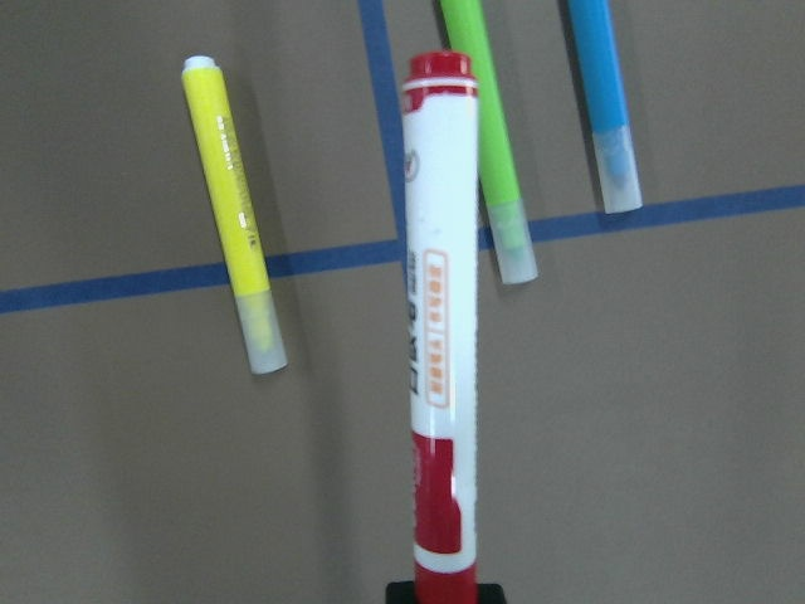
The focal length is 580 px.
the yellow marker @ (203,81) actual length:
13.2 centimeters
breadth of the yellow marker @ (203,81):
1.5 centimeters
